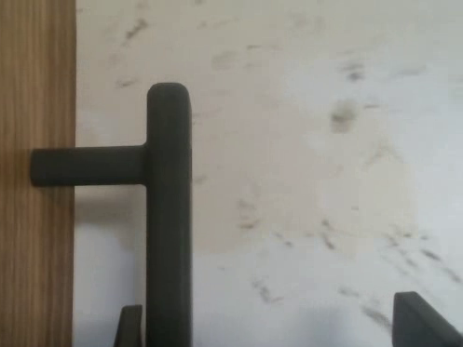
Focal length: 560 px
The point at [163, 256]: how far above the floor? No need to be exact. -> 0.07m
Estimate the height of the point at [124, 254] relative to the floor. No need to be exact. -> 0.00m
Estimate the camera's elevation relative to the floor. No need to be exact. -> 0.25m
